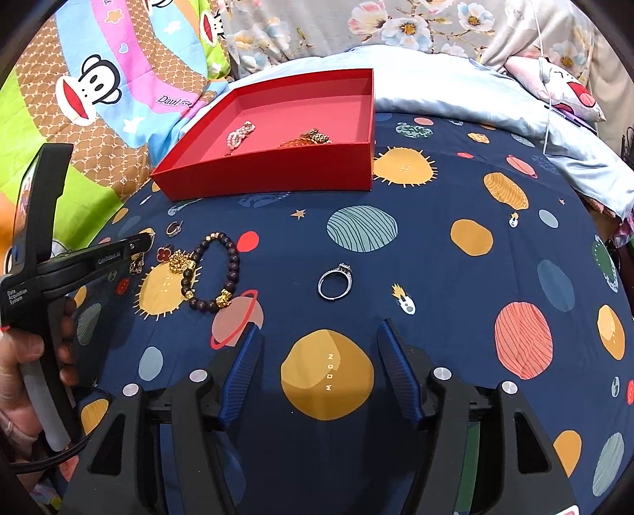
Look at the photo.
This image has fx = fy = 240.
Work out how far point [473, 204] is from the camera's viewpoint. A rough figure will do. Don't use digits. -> seventeen centimetres
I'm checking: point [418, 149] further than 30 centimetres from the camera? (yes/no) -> no
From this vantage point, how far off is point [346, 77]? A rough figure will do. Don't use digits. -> twenty-nine centimetres
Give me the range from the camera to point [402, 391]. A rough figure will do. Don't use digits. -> eight centimetres
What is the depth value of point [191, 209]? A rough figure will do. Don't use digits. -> twenty-three centimetres
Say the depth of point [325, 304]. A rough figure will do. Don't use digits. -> fourteen centimetres
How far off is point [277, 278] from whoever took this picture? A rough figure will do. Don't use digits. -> sixteen centimetres
